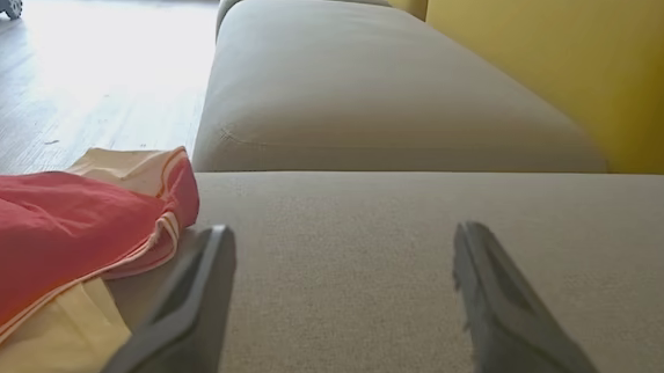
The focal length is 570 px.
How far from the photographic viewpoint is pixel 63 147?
1.408 m

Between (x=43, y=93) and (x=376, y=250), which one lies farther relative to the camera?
(x=43, y=93)

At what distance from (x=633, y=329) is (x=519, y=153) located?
44.7cm

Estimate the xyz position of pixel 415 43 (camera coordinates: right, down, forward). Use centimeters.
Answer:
(16.8, -29.2, 114.0)

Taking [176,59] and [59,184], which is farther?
[176,59]

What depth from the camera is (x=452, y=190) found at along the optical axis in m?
0.495

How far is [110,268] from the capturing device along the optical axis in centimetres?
32.6

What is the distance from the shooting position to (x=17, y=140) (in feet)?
4.672

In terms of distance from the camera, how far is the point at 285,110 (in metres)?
0.747

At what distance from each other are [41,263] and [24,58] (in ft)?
6.722

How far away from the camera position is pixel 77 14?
8.968 feet

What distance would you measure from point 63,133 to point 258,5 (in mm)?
615

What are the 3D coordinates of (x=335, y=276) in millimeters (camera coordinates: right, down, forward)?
(2, 57, 368)

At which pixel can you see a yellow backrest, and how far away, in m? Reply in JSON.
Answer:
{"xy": [641, 16], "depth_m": 0.745}

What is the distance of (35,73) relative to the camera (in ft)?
6.207

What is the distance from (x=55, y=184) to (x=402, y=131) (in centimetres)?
45.9

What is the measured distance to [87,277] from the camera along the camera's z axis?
1.048 ft

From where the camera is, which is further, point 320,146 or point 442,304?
point 320,146
